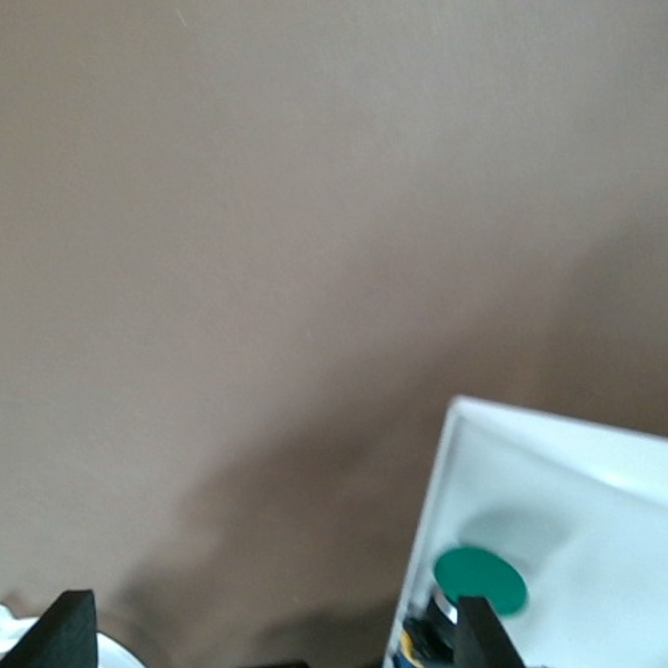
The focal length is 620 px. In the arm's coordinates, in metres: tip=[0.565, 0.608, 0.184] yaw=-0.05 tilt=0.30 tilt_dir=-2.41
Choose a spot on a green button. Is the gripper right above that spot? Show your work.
Green button: pixel (469, 571)
Where the gripper would land: (374, 382)
Offset right in the image ~ 0.053 m
Offset up in the image ~ -0.039 m
Image right, in the arm's axes = (cos(yaw), sin(yaw)) = (cos(-0.05), sin(-0.05)) = (0.999, -0.050)
Image up, in the arm's axes = (-sin(yaw), cos(yaw)) = (0.050, 0.999)
Move = offset right * image right + offset up * image up = 0.053 * (0.999, -0.050) + (-0.039) * (0.050, 0.999) = (0.051, -0.042) m
Target = tip + move = (0.565, 0.608) + (0.051, -0.042) = (0.616, 0.566) m
Distance to move = sqrt(0.051**2 + (-0.042)**2) = 0.066 m
Lined up (within 0.02 m)? 0.066 >= 0.02, so no
